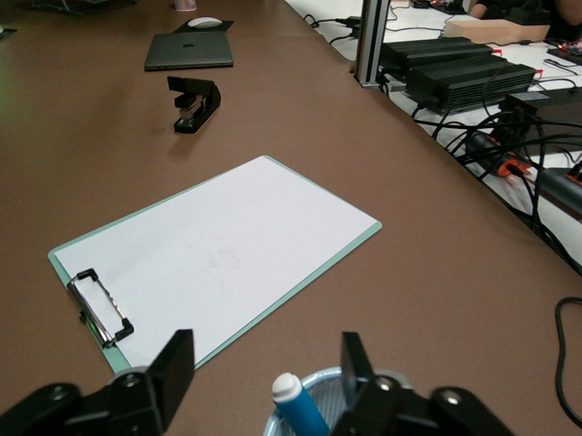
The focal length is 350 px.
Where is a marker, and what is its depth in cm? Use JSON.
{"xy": [296, 407], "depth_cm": 15.8}
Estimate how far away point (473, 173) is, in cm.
52.8
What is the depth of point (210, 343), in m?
0.298
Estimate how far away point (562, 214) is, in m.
0.455
